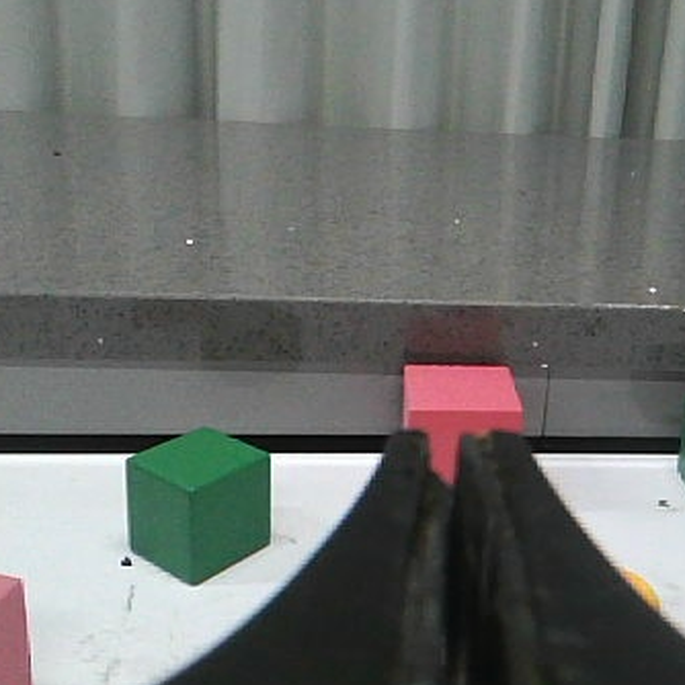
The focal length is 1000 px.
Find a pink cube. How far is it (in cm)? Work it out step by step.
Position in the image: (450, 400)
Edges: (405, 423), (524, 423)
Size in the image = 524 - 405 = 119 px
Actual size ≈ 6.1 cm
Depth = focal length · actual size / size in the image = 1000 · 6.1 / 119 = 51.3 cm
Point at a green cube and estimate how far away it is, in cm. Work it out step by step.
Position in the image: (199, 489)
Edges: (198, 429), (198, 581)
Size in the image = 581 - 429 = 152 px
Actual size ≈ 7.2 cm
Depth = focal length · actual size / size in the image = 1000 · 7.2 / 152 = 47.4 cm
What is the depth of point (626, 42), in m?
1.18
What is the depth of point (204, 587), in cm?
46.0
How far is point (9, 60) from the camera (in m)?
1.11
